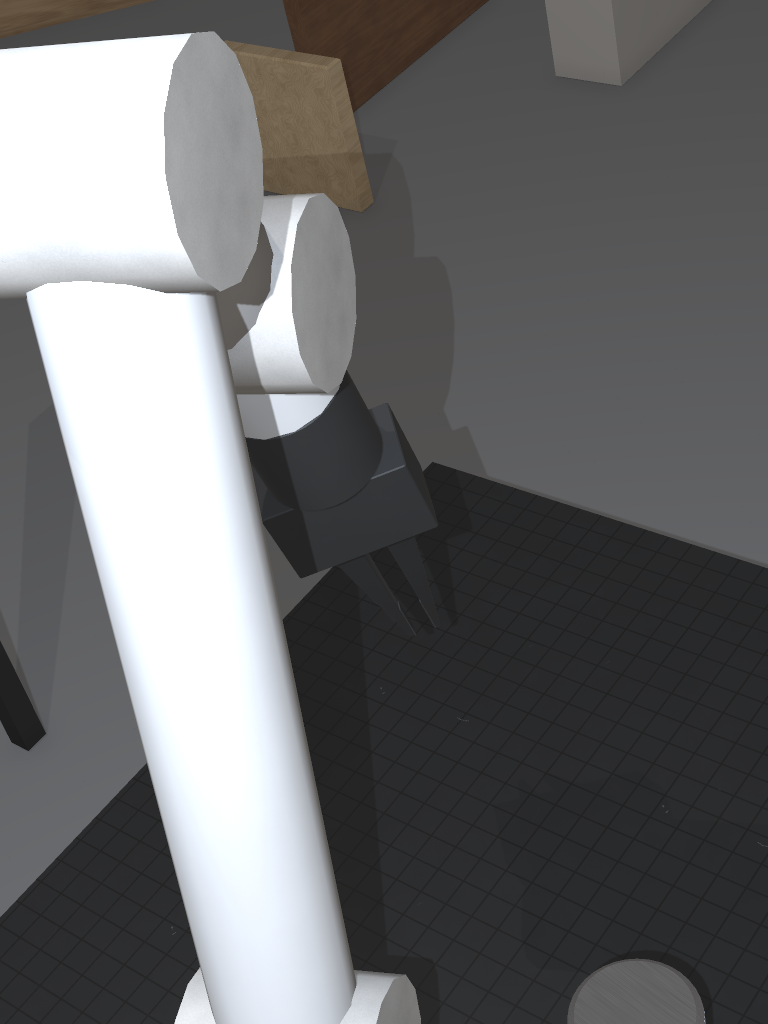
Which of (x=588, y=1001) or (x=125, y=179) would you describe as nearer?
(x=125, y=179)

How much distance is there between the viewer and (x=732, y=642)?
126.0 centimetres

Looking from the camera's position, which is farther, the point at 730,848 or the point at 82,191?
the point at 730,848

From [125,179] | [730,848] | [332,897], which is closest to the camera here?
[125,179]

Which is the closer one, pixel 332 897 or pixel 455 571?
pixel 332 897

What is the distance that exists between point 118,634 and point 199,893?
0.458ft

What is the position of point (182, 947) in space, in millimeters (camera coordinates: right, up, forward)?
(-136, -293, 1153)

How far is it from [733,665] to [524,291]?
1.669 metres

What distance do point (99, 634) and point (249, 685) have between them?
5.627 ft

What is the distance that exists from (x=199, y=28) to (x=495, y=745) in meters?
2.979

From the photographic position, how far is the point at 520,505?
4.662 ft

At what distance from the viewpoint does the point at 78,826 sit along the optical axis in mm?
2155

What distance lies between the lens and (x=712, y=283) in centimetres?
275.4

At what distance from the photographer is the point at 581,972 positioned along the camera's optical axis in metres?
1.078

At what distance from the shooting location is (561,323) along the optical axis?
2.754m

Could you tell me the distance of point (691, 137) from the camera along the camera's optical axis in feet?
10.181

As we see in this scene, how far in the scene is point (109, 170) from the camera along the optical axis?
23.85 inches

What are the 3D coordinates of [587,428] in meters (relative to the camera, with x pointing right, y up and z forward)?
(0.302, 0.124, 2.543)

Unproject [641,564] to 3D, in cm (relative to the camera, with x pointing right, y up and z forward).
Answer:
(20.2, -4.1, 134.0)

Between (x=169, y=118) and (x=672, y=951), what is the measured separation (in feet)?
2.230

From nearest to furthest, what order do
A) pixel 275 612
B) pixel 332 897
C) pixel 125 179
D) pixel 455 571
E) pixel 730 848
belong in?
pixel 125 179, pixel 275 612, pixel 332 897, pixel 730 848, pixel 455 571

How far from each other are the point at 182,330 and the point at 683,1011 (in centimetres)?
48.8

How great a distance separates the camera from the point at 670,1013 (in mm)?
921
